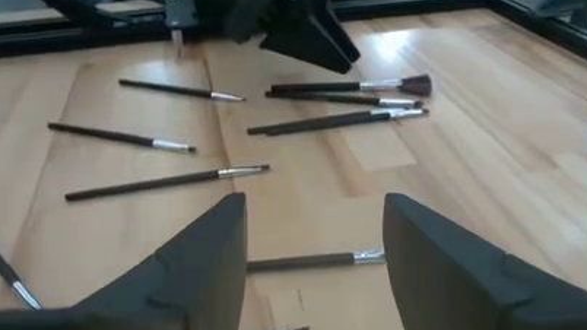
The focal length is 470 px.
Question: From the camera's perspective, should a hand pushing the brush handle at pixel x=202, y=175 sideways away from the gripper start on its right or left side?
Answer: Right.

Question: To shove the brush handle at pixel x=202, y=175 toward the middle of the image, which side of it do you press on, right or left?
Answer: Left.

